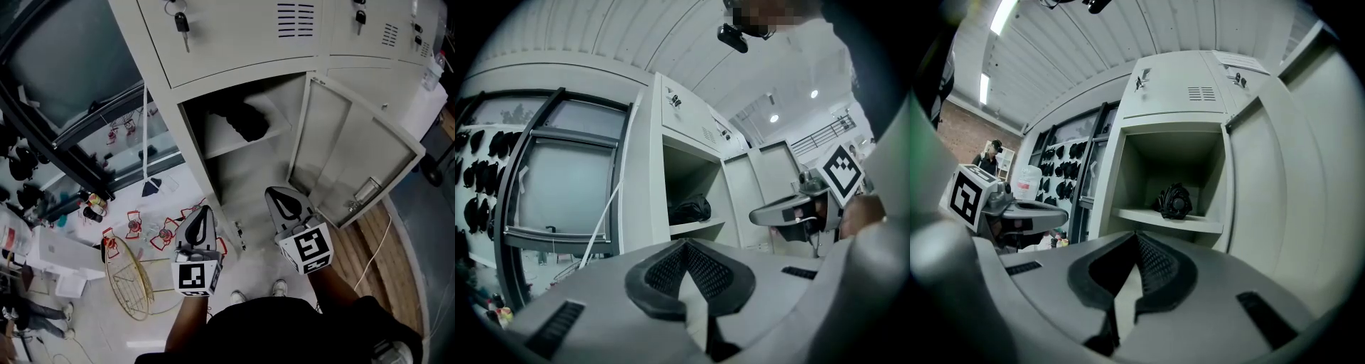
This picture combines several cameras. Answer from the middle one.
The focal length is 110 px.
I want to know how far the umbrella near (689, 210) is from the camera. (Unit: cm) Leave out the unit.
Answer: 29.6
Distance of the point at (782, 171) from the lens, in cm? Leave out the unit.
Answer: 27.5
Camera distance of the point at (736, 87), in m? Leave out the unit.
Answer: 1.221
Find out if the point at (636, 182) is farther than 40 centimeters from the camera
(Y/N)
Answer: N.
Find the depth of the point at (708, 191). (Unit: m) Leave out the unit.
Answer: 0.451
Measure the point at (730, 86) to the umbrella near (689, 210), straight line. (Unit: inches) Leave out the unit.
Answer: 76.6
